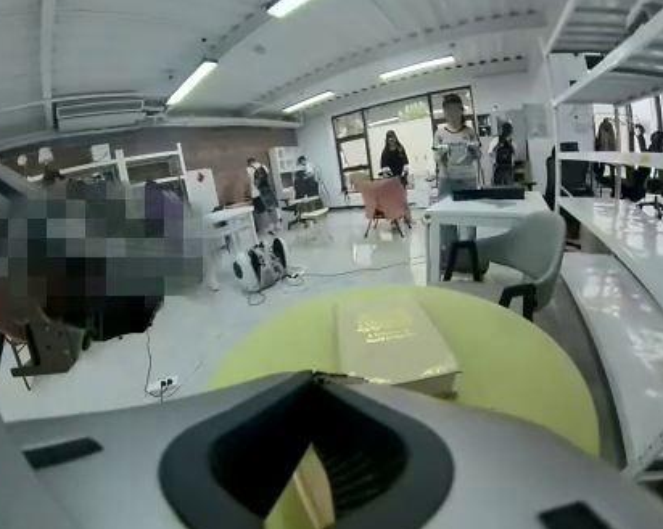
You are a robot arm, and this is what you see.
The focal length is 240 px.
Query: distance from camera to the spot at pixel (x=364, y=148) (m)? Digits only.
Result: 4.873
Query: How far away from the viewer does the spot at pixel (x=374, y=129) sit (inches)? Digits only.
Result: 189.3
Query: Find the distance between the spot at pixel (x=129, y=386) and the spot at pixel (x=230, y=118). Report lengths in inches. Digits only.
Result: 191.3
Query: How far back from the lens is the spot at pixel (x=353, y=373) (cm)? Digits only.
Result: 31.1
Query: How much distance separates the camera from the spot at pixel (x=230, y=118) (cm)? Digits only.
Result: 416.4
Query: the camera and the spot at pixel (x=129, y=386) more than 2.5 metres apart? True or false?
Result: False.
